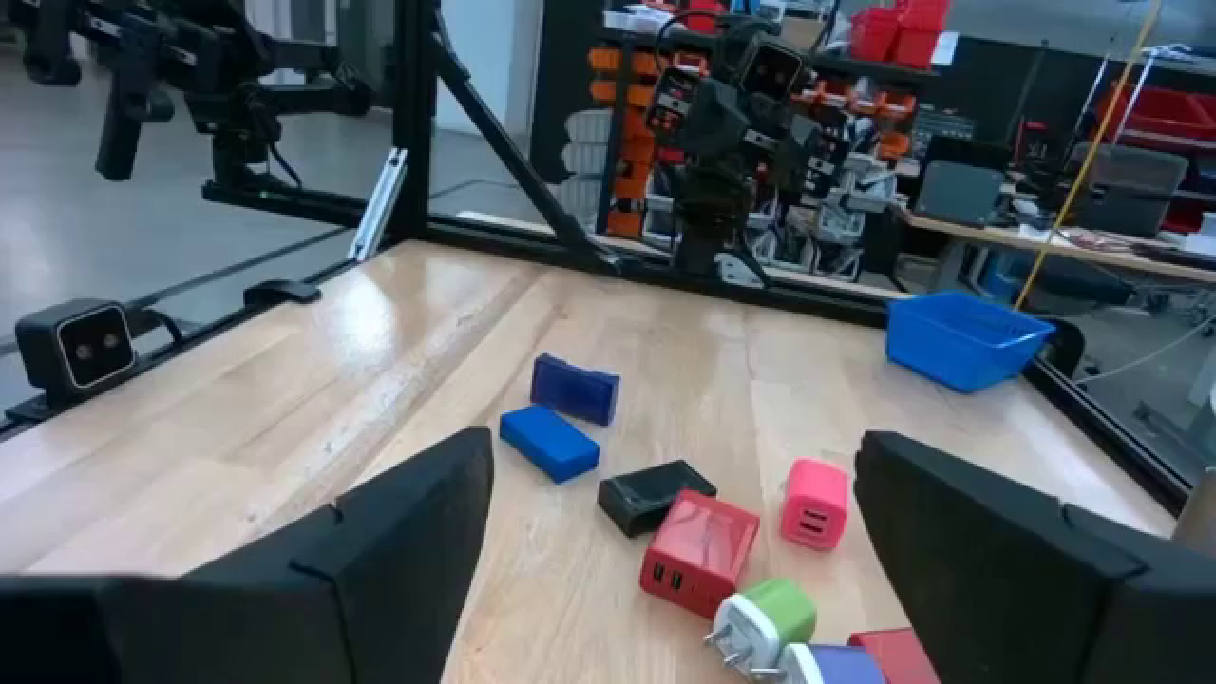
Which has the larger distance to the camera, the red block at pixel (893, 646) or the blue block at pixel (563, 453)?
blue block

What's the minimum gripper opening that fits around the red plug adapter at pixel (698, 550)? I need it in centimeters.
4.3

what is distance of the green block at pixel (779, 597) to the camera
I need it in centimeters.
26.9

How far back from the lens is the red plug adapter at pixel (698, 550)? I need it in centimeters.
29.3

